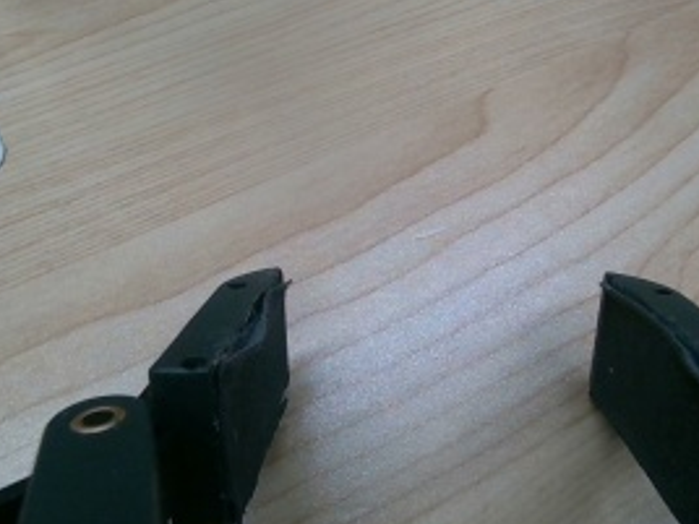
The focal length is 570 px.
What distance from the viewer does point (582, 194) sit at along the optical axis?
0.13 meters

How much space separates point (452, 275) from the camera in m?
0.12

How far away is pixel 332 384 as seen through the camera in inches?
4.16

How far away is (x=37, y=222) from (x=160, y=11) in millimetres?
86

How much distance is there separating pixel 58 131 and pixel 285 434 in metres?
0.10

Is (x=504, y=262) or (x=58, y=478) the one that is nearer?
(x=58, y=478)

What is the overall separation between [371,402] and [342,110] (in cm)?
8.2

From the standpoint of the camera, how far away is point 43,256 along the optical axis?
12.7cm

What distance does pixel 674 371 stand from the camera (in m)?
0.07

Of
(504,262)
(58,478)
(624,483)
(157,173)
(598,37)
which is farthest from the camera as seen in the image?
(598,37)

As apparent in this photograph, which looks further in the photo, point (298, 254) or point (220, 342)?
point (298, 254)

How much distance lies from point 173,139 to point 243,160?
0.067 feet

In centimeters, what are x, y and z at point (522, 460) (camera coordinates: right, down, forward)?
(3.0, 3.4, 9.5)

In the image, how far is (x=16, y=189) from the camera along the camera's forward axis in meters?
0.14

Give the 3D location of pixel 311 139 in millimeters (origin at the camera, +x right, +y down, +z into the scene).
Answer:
(-9, -31, 145)

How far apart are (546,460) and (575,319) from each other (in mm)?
30

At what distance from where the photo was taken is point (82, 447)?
0.06 meters

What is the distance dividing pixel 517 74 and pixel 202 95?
8.7cm

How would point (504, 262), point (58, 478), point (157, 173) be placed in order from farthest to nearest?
point (157, 173)
point (504, 262)
point (58, 478)

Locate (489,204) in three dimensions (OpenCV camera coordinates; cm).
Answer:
(3.3, -1.3, 13.0)

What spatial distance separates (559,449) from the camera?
0.10 meters

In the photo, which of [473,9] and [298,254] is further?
[473,9]

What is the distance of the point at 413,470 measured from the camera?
9.5 centimetres
